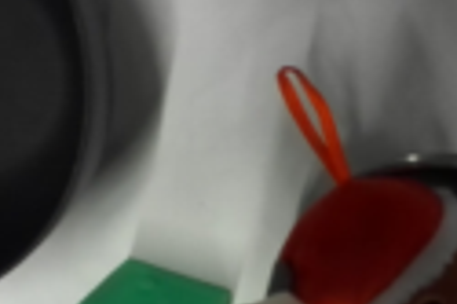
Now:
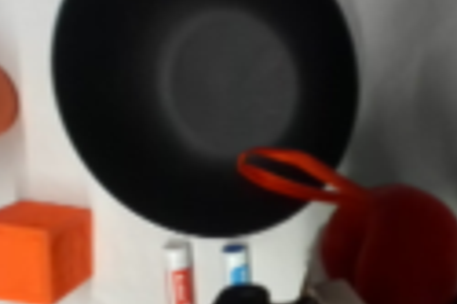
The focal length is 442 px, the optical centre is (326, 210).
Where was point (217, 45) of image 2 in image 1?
out of view
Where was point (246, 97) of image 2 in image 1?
out of view
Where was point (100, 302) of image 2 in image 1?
out of view
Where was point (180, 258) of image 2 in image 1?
out of view
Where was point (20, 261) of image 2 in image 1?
out of view
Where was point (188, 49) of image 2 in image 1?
out of view
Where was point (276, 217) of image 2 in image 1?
out of view
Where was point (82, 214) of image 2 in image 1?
out of view
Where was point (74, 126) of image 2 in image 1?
out of view
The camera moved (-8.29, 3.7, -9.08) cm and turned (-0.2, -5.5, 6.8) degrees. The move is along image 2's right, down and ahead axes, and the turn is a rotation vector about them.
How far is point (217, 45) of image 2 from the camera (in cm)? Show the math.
Same point in image 1: out of view, so can't triangulate
Depth ~ 29.2 cm
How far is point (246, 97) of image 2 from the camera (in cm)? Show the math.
Same point in image 1: out of view, so can't triangulate
Depth ~ 29.9 cm
